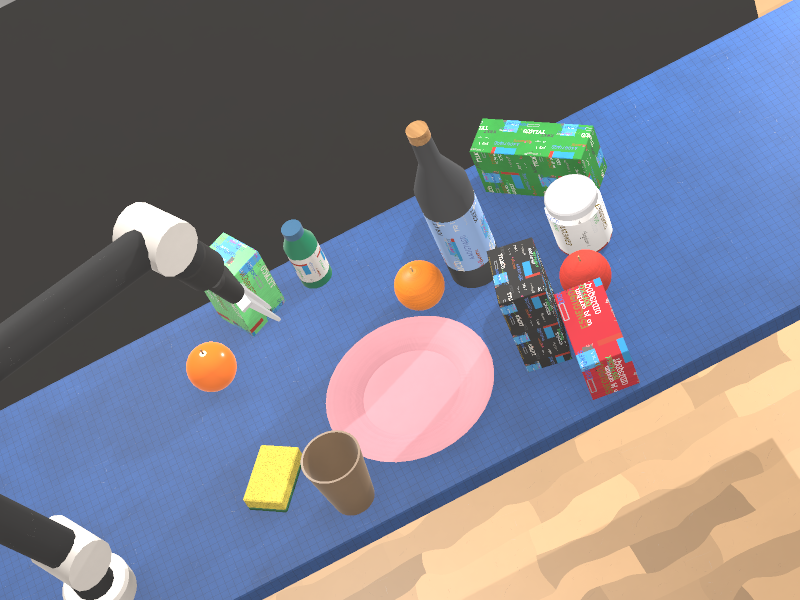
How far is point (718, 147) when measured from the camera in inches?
115.67

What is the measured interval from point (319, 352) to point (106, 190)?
0.48 m

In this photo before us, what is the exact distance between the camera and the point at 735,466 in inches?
136.34

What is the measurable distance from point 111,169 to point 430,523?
2.870 ft

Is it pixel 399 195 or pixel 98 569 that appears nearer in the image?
pixel 98 569

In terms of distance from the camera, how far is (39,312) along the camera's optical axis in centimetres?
248.9

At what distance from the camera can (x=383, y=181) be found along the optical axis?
3380 millimetres

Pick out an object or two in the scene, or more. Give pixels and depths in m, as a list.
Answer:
- plate (411, 388): 2.838 m

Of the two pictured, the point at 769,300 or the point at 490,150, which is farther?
the point at 490,150

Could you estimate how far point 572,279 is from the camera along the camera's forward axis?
280.1cm

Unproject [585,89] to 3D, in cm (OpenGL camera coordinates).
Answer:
(30.5, 34.7, -340.6)

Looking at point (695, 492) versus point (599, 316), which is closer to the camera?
point (599, 316)

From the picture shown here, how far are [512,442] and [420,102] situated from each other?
75.4 cm

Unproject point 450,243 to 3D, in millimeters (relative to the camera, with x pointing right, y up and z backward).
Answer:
(69, 78, -2840)

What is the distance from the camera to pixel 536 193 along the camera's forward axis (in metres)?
2.98

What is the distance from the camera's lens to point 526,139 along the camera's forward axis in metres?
2.93

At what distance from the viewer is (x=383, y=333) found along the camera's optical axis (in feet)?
9.51

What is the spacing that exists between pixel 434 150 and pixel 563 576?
0.99m
